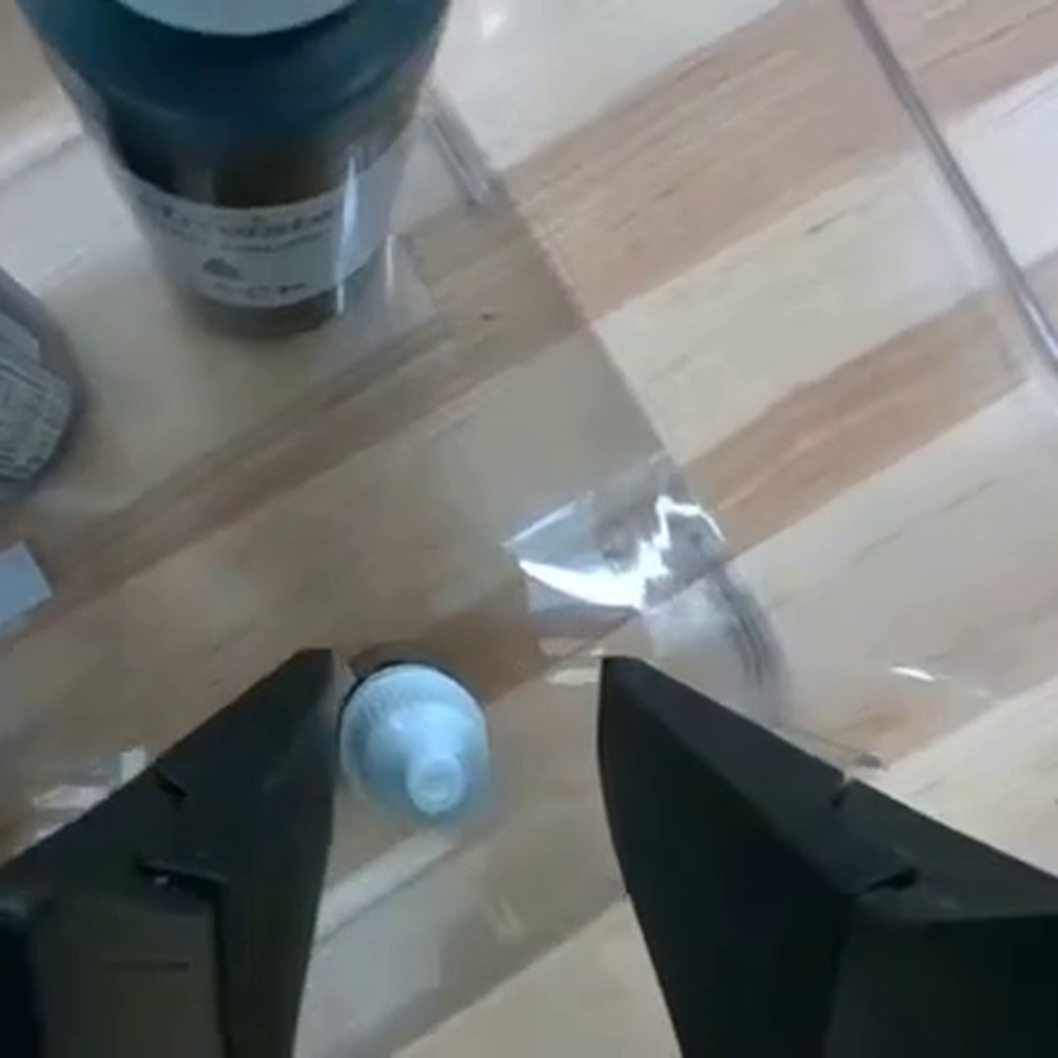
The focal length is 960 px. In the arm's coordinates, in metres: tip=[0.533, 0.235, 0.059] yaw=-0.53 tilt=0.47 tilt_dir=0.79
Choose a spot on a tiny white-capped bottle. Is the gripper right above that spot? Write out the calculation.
Tiny white-capped bottle: at (415, 733)
Spot straight below the gripper: (436, 686)
Gap right in the image: about -0.009 m
Gap up in the image: about -0.002 m
Image right, in the arm's axes = (cos(yaw), sin(yaw)) = (cos(-0.53), sin(-0.53)) = (0.863, -0.506)
Image up, in the arm's axes = (-sin(yaw), cos(yaw)) = (0.506, 0.863)
Move = gap right * image right + gap up * image up = -0.009 * (0.863, -0.506) + (-0.002) * (0.506, 0.863) = (-0.009, 0.003) m
Goal = tip + move = (0.533, 0.235) + (-0.009, 0.003) = (0.524, 0.238) m
Distance to move = sqrt((-0.009)^2 + 0.003^2) = 0.009 m
Lined up (within 0.02 m)? 0.009 < 0.02, so yes
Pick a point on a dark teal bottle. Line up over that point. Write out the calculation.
Dark teal bottle: at (245, 148)
Spot straight below the gripper: (436, 686)
Gap right in the image: about -0.026 m
Gap up in the image: about 0.048 m
Image right, in the arm's axes = (cos(yaw), sin(yaw)) = (cos(-0.53), sin(-0.53)) = (0.863, -0.506)
Image up, in the arm's axes = (-sin(yaw), cos(yaw)) = (0.506, 0.863)
Move = gap right * image right + gap up * image up = -0.026 * (0.863, -0.506) + 0.048 * (0.506, 0.863) = (0.002, 0.055) m
Goal = tip + move = (0.533, 0.235) + (0.002, 0.055) = (0.535, 0.290) m
Distance to move = sqrt(0.002^2 + 0.055^2) = 0.055 m
Lined up already (within 0.02 m)? 0.055 >= 0.02, so no
